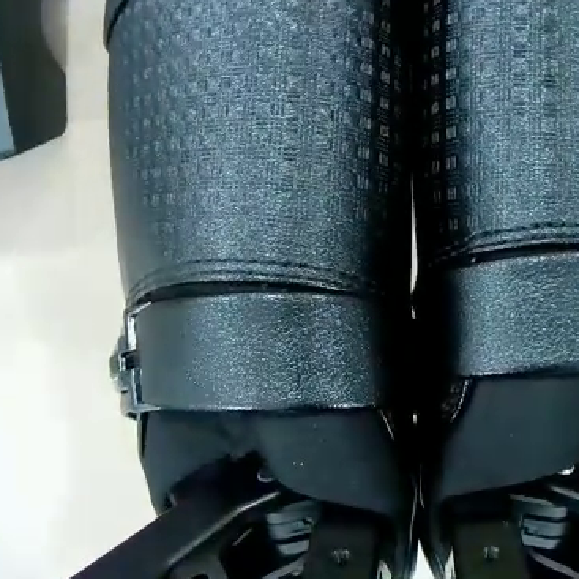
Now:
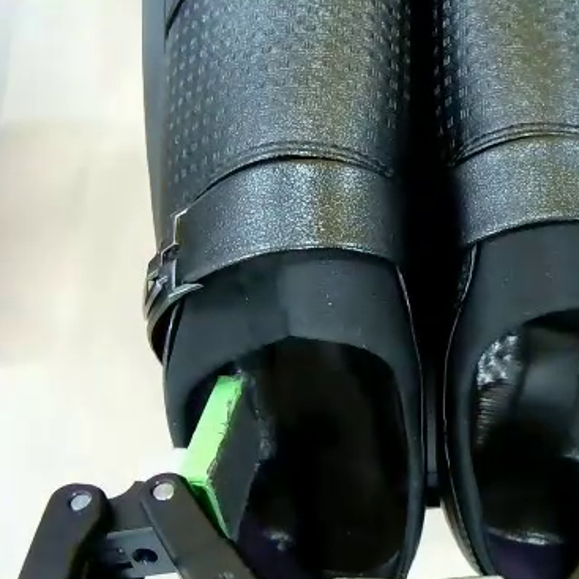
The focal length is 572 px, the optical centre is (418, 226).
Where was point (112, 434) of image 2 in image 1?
hidden
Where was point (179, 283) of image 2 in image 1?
moved
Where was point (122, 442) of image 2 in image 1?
hidden
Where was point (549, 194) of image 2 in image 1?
moved
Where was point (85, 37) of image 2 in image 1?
out of view
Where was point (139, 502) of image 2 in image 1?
on the gripper
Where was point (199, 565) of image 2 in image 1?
on the gripper
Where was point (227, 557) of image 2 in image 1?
on the gripper
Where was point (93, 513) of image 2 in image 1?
on the gripper
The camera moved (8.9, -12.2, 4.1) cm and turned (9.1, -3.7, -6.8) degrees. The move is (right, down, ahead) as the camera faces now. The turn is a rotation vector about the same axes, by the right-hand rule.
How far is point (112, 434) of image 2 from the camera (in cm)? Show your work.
In image 1: hidden, so can't triangulate
Depth ≈ 28.0 cm
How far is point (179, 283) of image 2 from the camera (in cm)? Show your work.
In image 1: it moved, so can't triangulate
Depth ≈ 10.8 cm
